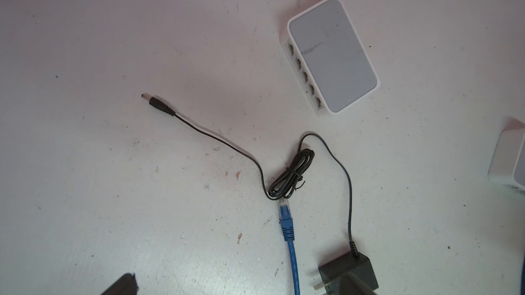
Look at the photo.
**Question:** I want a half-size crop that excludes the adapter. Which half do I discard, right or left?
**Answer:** right

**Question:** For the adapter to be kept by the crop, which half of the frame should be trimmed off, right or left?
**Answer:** left

